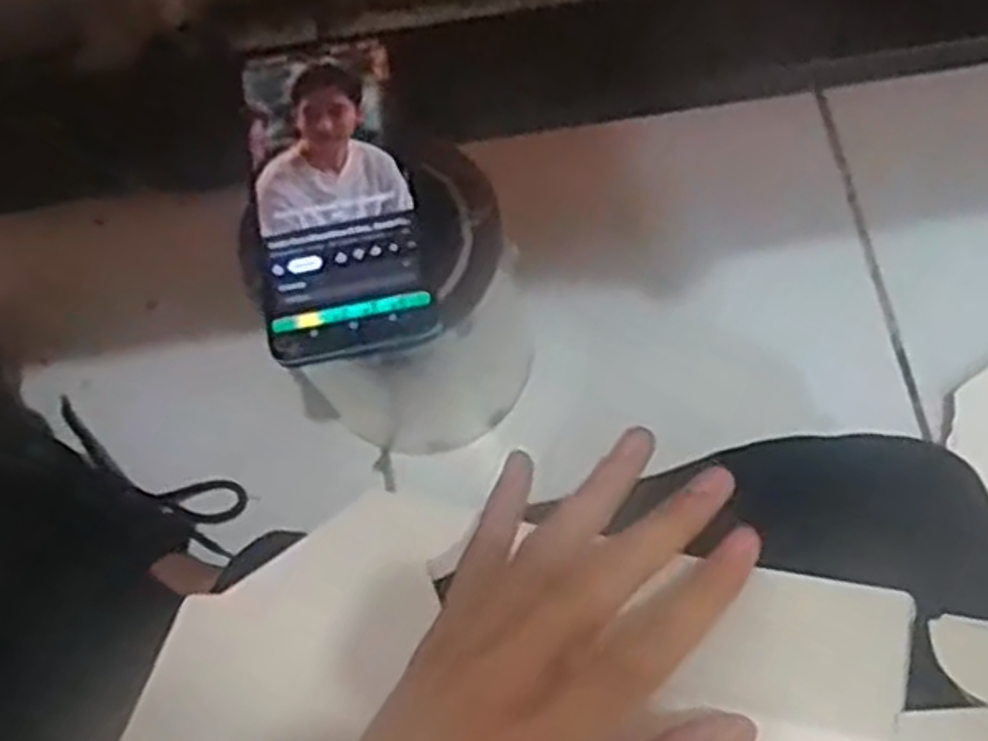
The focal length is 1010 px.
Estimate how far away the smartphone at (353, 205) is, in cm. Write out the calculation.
Edge pixels: (303, 58), (358, 357)
True span across the line of sight ≈ 13.8 cm
Apparent span = √((358 - 303)² + (357 - 58)²) = 304 px
Distance = focal length × true span / apparent span = 1010 × 13.8 / 304 = 45.8 cm
